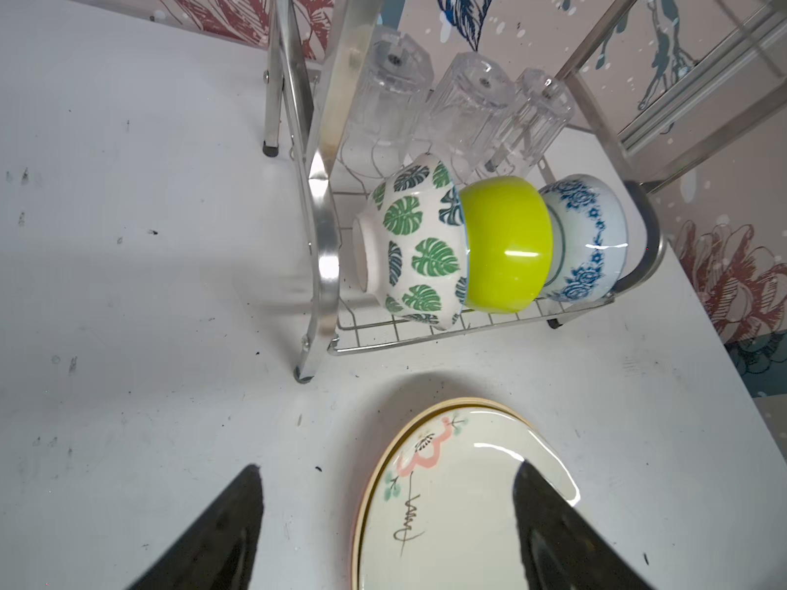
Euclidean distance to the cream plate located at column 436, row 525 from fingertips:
19.7 cm.
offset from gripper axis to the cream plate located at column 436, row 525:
Right by 3.9 cm / down by 17.3 cm.
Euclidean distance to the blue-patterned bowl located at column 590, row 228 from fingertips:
25.8 cm.
